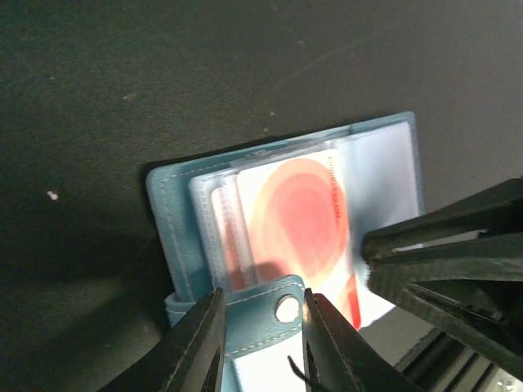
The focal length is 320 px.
**Question:** How far are the fingers' ends from the red-marked card near (292, 198)?
**Answer:** 44mm.

